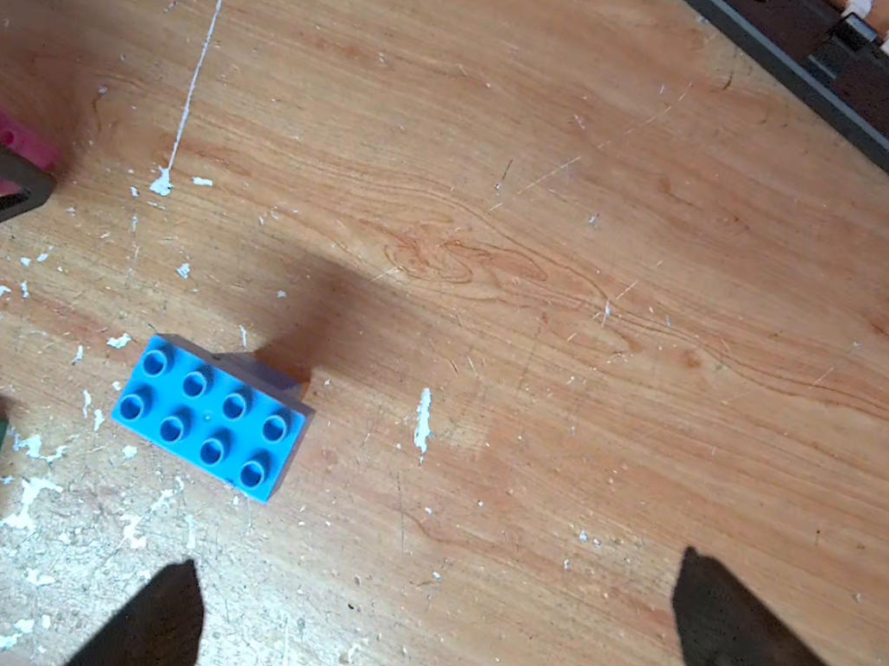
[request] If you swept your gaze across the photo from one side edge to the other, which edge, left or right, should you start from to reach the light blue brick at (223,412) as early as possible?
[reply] left
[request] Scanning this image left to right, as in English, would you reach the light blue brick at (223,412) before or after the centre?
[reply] before
